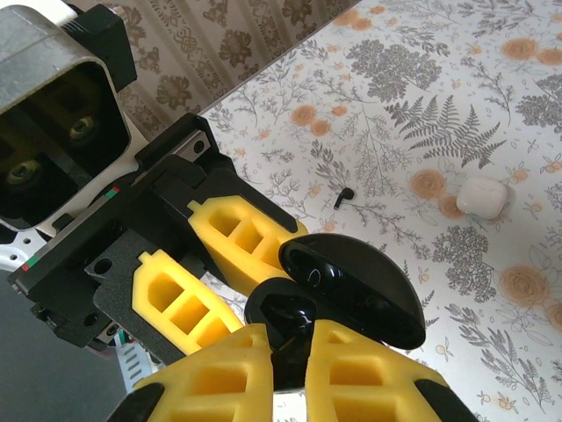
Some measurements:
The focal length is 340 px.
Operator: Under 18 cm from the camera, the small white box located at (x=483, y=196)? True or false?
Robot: false
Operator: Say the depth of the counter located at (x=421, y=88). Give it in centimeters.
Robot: 48.2
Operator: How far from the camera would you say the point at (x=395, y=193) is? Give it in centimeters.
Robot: 42.5
